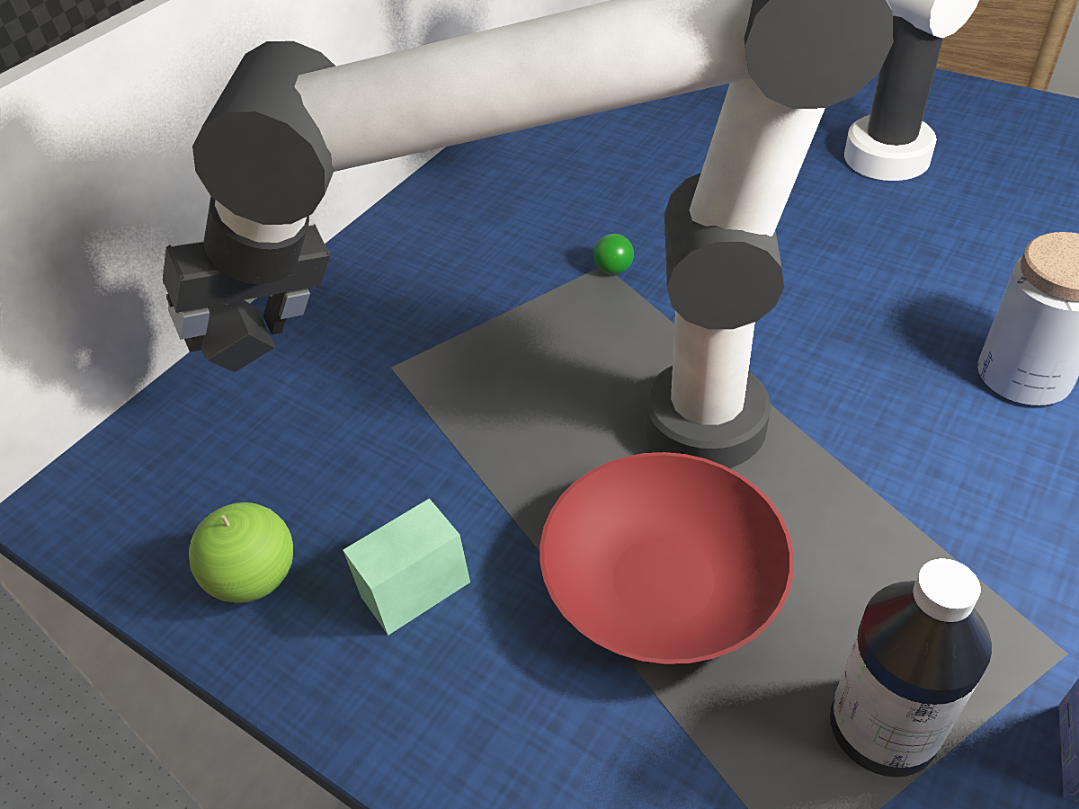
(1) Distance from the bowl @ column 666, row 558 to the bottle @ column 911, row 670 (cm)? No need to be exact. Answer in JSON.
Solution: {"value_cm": 23}
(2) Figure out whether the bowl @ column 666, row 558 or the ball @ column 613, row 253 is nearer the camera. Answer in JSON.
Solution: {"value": "bowl"}
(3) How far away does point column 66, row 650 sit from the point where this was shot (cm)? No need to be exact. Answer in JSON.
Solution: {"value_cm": 91}
